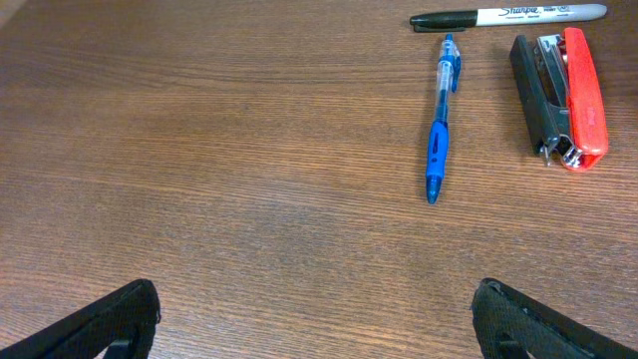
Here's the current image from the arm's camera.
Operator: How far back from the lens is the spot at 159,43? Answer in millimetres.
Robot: It's 334 mm away.
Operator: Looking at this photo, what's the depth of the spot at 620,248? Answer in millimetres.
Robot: Around 167 mm.
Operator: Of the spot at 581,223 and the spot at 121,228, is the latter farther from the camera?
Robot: Yes
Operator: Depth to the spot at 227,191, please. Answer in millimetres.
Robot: It's 231 mm away.
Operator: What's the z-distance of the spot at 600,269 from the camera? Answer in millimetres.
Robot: 164 mm.
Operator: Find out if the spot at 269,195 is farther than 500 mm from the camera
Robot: No
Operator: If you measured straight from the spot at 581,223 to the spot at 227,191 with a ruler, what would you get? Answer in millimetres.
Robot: Roughly 217 mm in a straight line.
